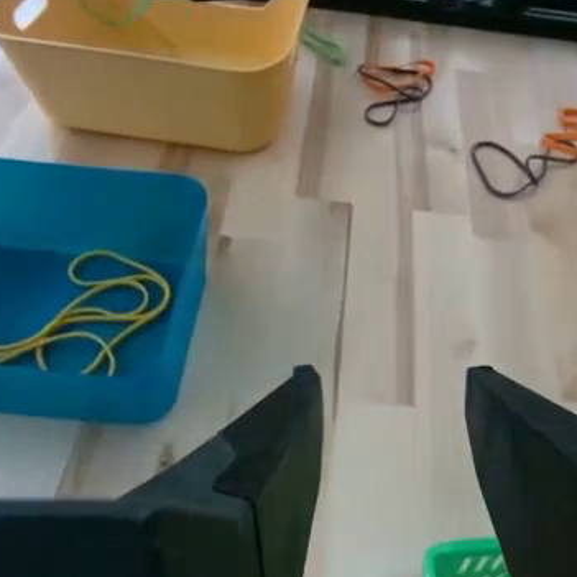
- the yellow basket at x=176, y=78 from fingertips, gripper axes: 12.3 cm to the left / 7.1 cm up / 27.5 cm forward
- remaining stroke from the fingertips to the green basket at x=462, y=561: 6.4 cm
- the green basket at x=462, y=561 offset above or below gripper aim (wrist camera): 11.4 cm down
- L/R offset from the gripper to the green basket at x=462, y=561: 3.5 cm to the right
